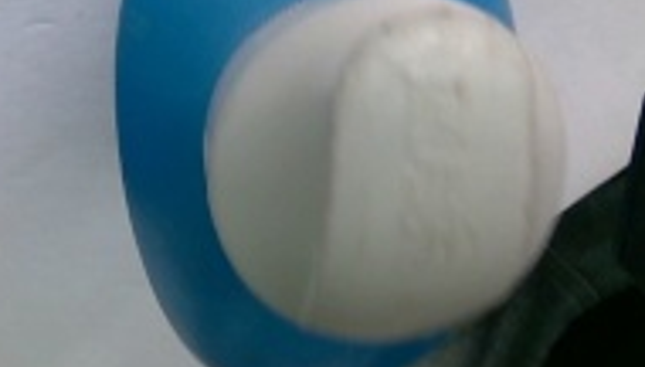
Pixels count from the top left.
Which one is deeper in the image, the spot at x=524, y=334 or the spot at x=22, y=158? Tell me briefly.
The spot at x=524, y=334 is the farther one.
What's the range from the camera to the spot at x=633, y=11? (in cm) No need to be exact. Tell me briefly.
Close to 27 cm.
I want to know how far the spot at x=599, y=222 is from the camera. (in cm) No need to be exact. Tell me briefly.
It's about 42 cm away.
